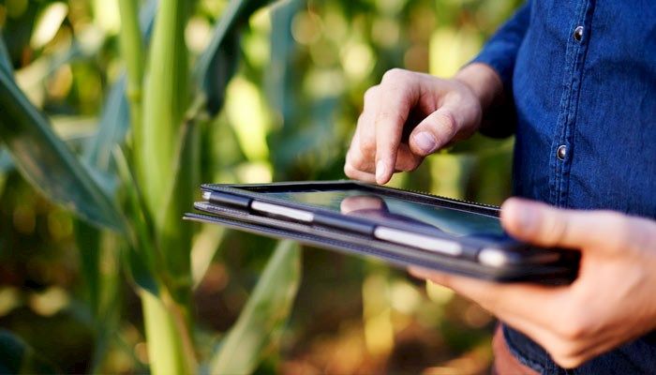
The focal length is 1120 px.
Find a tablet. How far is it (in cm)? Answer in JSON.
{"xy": [387, 226], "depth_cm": 65.4}
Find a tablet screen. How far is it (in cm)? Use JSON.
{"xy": [397, 210], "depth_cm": 75.2}
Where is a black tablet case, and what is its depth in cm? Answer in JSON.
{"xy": [379, 247], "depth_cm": 64.8}
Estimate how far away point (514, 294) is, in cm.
64.4
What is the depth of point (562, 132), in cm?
80.7
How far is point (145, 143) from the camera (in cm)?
102.0
